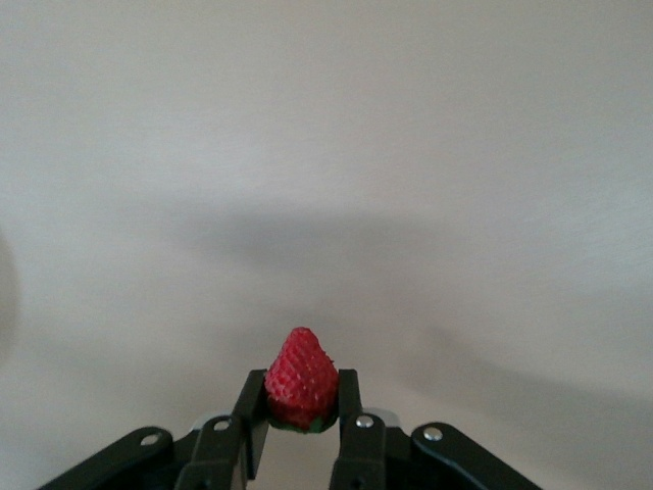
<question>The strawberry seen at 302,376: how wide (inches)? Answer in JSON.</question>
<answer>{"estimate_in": 1.1}</answer>
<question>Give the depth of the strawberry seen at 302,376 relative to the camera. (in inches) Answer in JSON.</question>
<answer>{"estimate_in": 5.5}</answer>
